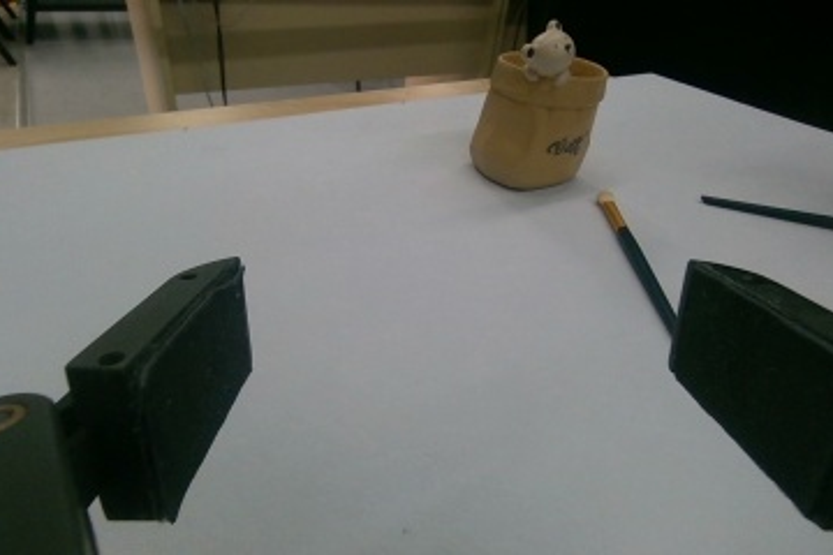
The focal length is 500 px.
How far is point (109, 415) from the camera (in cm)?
6.4
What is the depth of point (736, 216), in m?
0.35
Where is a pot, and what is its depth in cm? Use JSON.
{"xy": [540, 128], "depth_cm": 32.4}
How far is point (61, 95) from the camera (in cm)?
222.9
